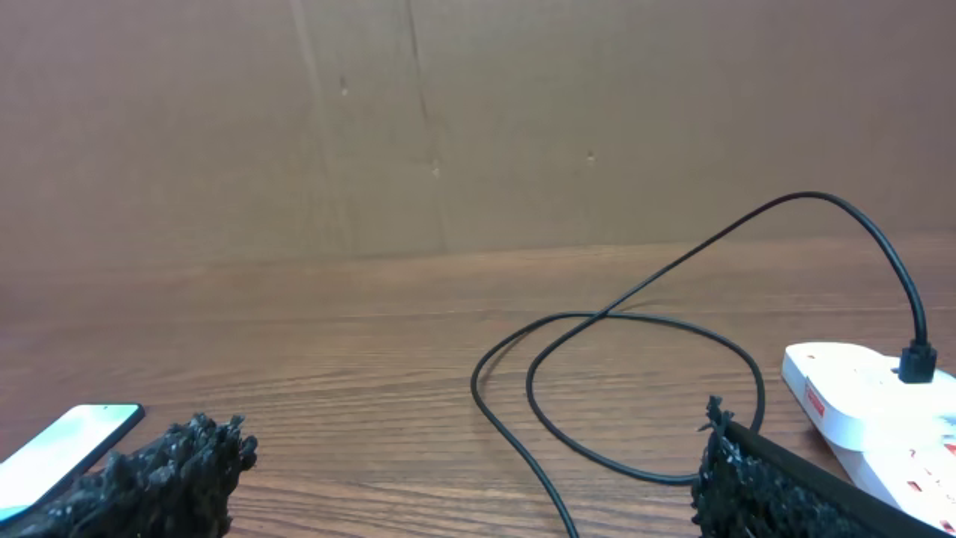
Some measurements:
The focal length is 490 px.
[INFO] sideways alignment to the phone: left 327 mm
[INFO] Cam view up-or-down from the tool axis for the phone: down
[INFO] gripper tip distance to the power strip at (885, 419): 277 mm
